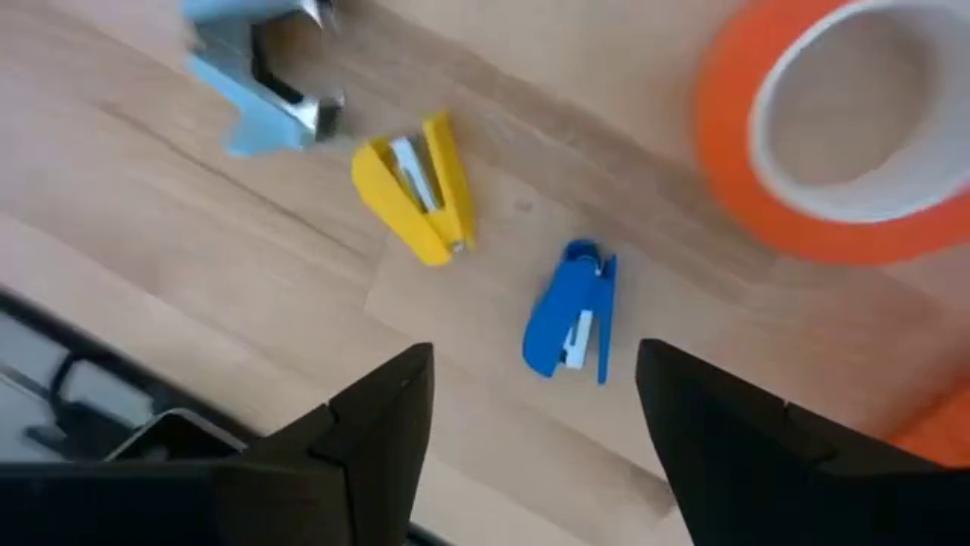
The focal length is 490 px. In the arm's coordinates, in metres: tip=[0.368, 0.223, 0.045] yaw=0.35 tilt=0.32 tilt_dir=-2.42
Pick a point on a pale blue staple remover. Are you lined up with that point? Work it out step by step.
Pale blue staple remover: at (267, 76)
Where the gripper would land: (560, 292)
Gap right in the picture: about -0.082 m
Gap up in the picture: about 0.055 m
Picture right, in the arm's axes = (cos(yaw), sin(yaw)) = (cos(0.35), sin(0.35)) = (0.939, 0.343)
Picture up, in the arm's axes = (-sin(yaw), cos(yaw)) = (-0.343, 0.939)
Move = gap right * picture right + gap up * picture up = -0.082 * (0.939, 0.343) + 0.055 * (-0.343, 0.939) = (-0.096, 0.024) m
New position = tip + move = (0.368, 0.223) + (-0.096, 0.024) = (0.272, 0.247) m
Distance to move = sqrt((-0.096)^2 + 0.024^2) = 0.099 m
Lined up (within 0.02 m)? 0.099 >= 0.02, so no
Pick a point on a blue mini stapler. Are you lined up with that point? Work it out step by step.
Blue mini stapler: at (572, 313)
Where the gripper would land: (560, 292)
Gap right in the picture: about 0.004 m
Gap up in the picture: about -0.006 m
Picture right, in the arm's axes = (cos(yaw), sin(yaw)) = (cos(0.35), sin(0.35)) = (0.939, 0.343)
Picture up, in the arm's axes = (-sin(yaw), cos(yaw)) = (-0.343, 0.939)
Move = gap right * picture right + gap up * picture up = 0.004 * (0.939, 0.343) + (-0.006) * (-0.343, 0.939) = (0.006, -0.004) m
New position = tip + move = (0.368, 0.223) + (0.006, -0.004) = (0.374, 0.219) m
Distance to move = sqrt(0.006^2 + (-0.004)^2) = 0.007 m
Lined up (within 0.02 m)? 0.007 < 0.02, so yes
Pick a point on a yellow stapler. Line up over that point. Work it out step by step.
Yellow stapler: at (413, 191)
Where the gripper would land: (560, 292)
Gap right in the picture: about -0.043 m
Gap up in the picture: about 0.025 m
Picture right, in the arm's axes = (cos(yaw), sin(yaw)) = (cos(0.35), sin(0.35)) = (0.939, 0.343)
Picture up, in the arm's axes = (-sin(yaw), cos(yaw)) = (-0.343, 0.939)
Move = gap right * picture right + gap up * picture up = -0.043 * (0.939, 0.343) + 0.025 * (-0.343, 0.939) = (-0.049, 0.009) m
New position = tip + move = (0.368, 0.223) + (-0.049, 0.009) = (0.319, 0.232) m
Distance to move = sqrt((-0.049)^2 + 0.009^2) = 0.050 m
Lined up before the move (within 0.02 m)? 0.050 >= 0.02, so no
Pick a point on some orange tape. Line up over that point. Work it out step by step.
Orange tape: at (849, 123)
Where the gripper would land: (560, 292)
Gap right in the picture: about 0.064 m
Gap up in the picture: about 0.046 m
Picture right, in the arm's axes = (cos(yaw), sin(yaw)) = (cos(0.35), sin(0.35)) = (0.939, 0.343)
Picture up, in the arm's axes = (-sin(yaw), cos(yaw)) = (-0.343, 0.939)
Move = gap right * picture right + gap up * picture up = 0.064 * (0.939, 0.343) + 0.046 * (-0.343, 0.939) = (0.044, 0.065) m
New position = tip + move = (0.368, 0.223) + (0.044, 0.065) = (0.412, 0.288) m
Distance to move = sqrt(0.044^2 + 0.065^2) = 0.078 m
Lined up before the move (within 0.02 m)? 0.078 >= 0.02, so no
